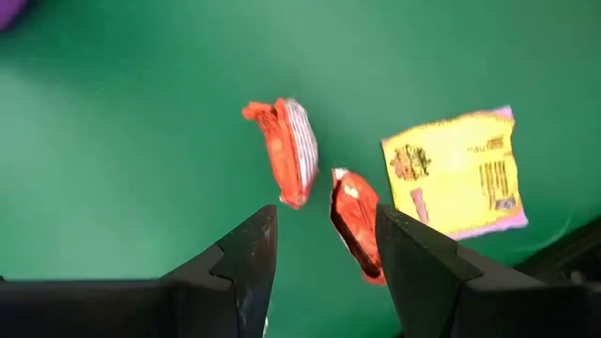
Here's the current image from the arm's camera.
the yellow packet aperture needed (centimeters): 7.6
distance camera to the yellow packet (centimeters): 18.8
